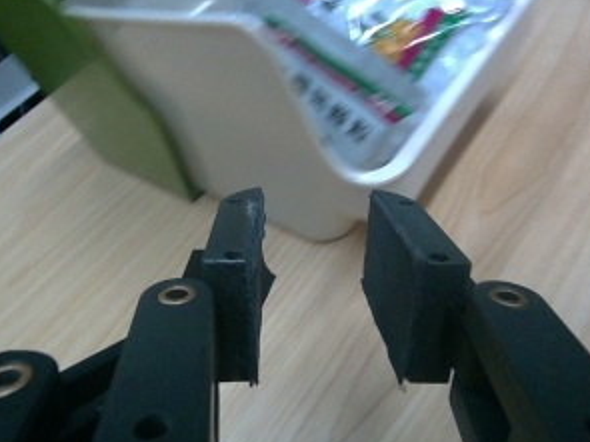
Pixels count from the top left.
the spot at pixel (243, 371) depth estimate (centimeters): 8.2
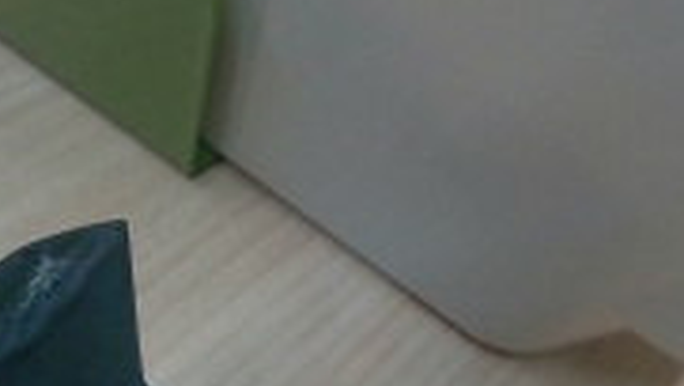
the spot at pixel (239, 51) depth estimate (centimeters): 17.0
